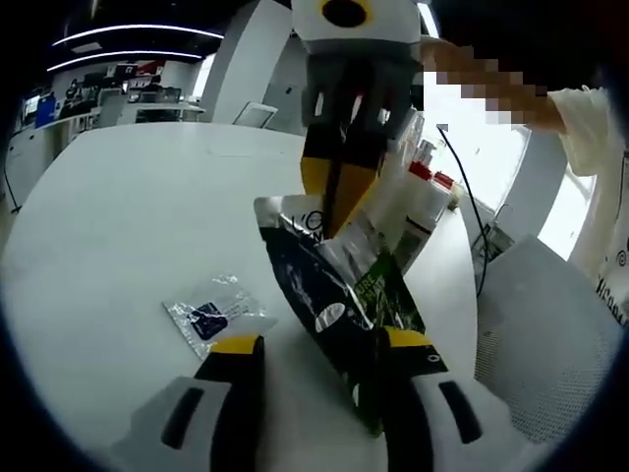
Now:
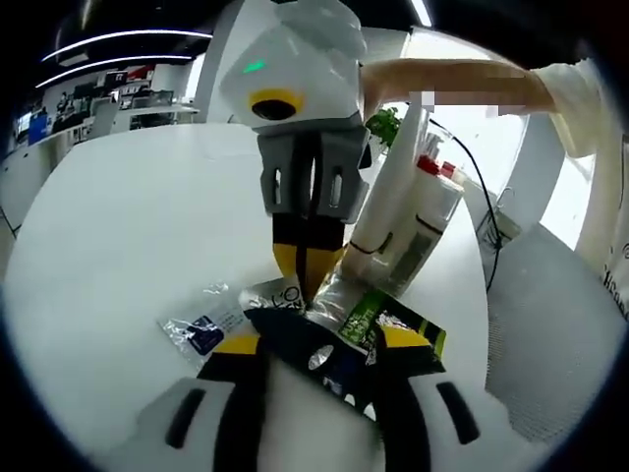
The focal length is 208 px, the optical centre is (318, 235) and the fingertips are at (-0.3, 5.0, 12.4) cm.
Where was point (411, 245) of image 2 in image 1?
[400, 244]
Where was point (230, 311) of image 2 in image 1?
[236, 301]
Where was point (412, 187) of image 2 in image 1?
[404, 189]
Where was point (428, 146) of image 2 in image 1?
[422, 153]
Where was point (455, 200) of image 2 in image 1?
[445, 202]
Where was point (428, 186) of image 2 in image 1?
[419, 189]
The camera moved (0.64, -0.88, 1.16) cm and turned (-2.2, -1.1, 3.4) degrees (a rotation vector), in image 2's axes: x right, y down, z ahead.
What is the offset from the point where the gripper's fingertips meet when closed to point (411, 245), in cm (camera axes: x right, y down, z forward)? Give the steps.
Same point in image 1: (400, 244)
Lens distortion: too large to triangulate
Depth by eye ≈ 16.8 cm
Right of the camera ≈ 8.0 cm
Down from the camera ≈ 0.9 cm
From the fingertips = (right, down, depth) - fingertips = (8.0, 0.9, 16.8) - (-0.3, 5.0, 12.4) = (8.3, -4.1, 4.4) cm
Would the fingertips close on that exact spot? no
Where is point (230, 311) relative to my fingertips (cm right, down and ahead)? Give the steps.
Same point in image 1: (236, 301)
Lens distortion: too large to triangulate
Depth by eye ≈ 13.2 cm
Right of the camera ≈ -6.3 cm
Down from the camera ≈ 5.4 cm
From the fingertips = (right, down, depth) - fingertips = (-6.3, 5.4, 13.2) - (-0.3, 5.0, 12.4) = (-6.0, 0.4, 0.8) cm
Would the fingertips close on that exact spot? no
